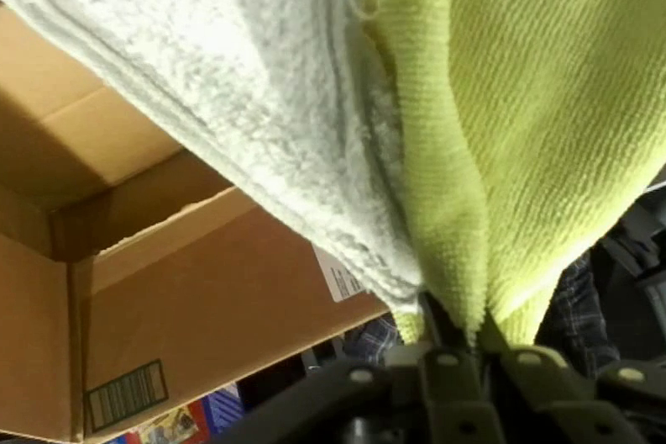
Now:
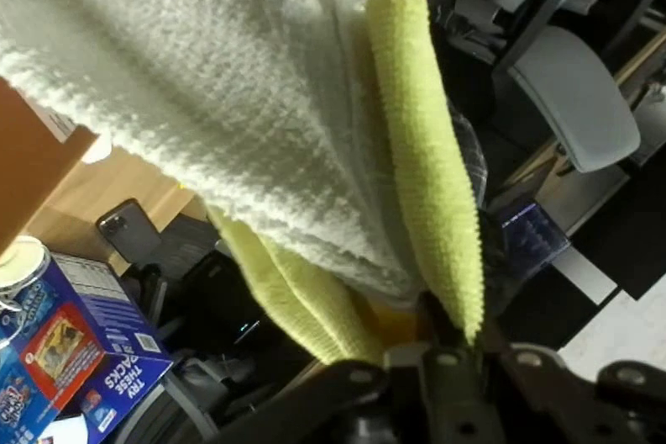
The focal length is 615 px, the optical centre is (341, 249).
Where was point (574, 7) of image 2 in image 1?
out of view
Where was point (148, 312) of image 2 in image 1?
hidden
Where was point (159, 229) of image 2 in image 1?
hidden
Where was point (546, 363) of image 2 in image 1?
on the gripper
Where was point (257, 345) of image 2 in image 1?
hidden
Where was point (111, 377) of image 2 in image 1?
out of view
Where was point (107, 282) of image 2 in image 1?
hidden
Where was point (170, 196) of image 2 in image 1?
hidden
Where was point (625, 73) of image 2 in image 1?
out of view
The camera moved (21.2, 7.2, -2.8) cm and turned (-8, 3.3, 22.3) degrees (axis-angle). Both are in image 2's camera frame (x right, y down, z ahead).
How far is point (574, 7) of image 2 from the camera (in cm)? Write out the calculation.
Match in image 1: out of view, so can't triangulate
Depth ≈ 204.2 cm
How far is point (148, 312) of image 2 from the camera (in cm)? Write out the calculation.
Match in image 1: hidden, so can't triangulate
Depth ≈ 254.8 cm
